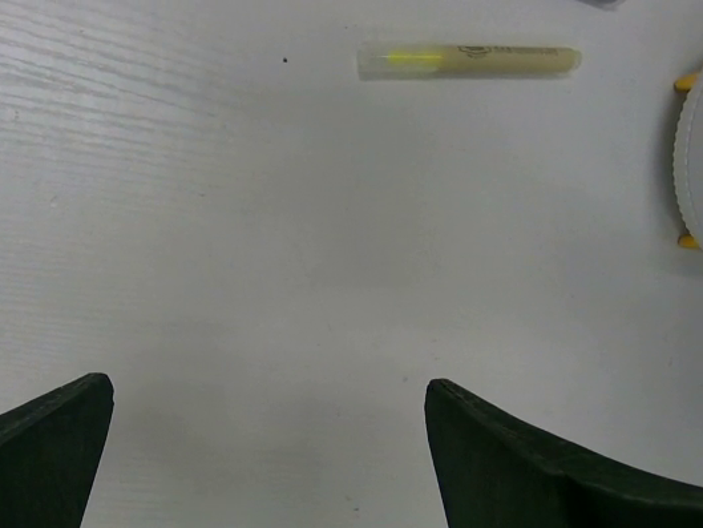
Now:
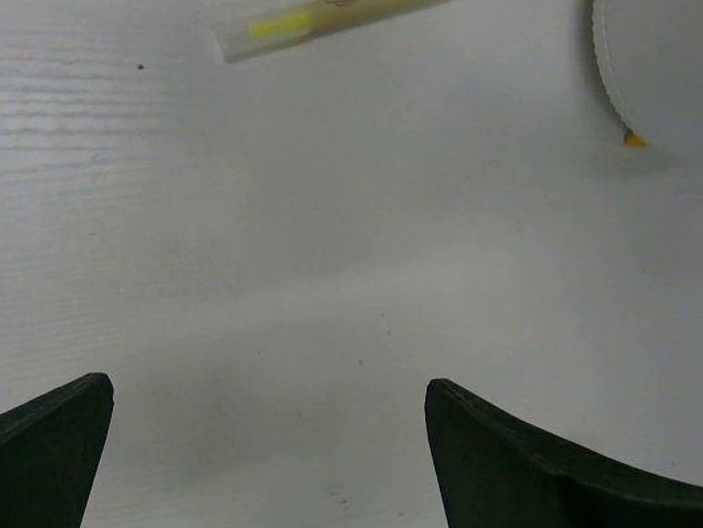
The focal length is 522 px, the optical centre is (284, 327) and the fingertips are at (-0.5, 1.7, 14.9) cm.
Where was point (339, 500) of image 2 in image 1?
[343, 518]
